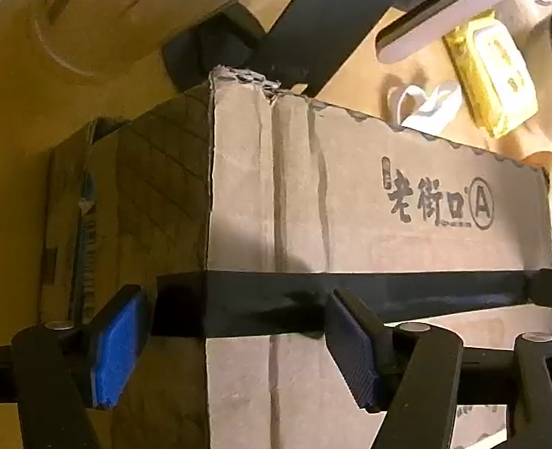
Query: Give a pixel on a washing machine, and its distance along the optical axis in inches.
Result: There isn't a washing machine in this view.
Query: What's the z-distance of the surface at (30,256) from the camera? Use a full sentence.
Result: The surface at (30,256) sits 11.0 in from the camera.
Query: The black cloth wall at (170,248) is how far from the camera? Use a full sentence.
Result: I don't see the black cloth wall anywhere in the frame.
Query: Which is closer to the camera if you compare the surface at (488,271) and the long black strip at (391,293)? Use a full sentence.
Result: When the surface at (488,271) and the long black strip at (391,293) are compared by distance to the camera, the closer is the long black strip at (391,293).
